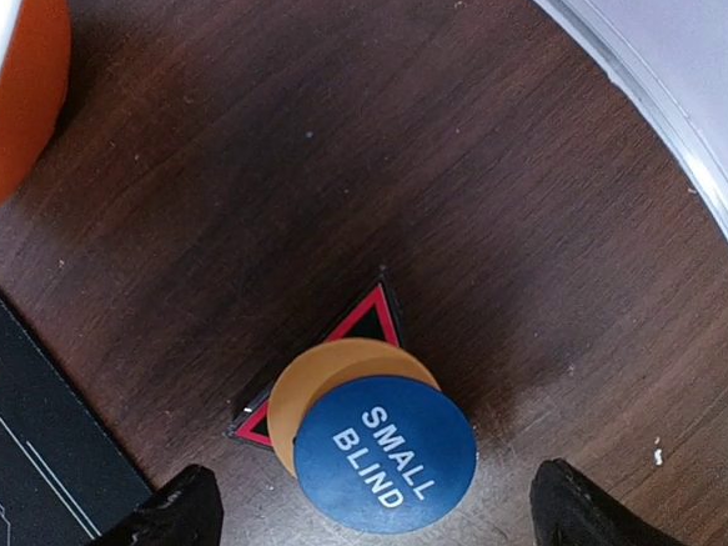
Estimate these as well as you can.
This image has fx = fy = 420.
The point at 596,30 sits 11.1 centimeters from the camera.
The distance between the camera and the point at 385,377 comes out to 10.2 centimeters.
Relative to the camera, the point at 214,100 sits at a depth of 11.7 centimeters.
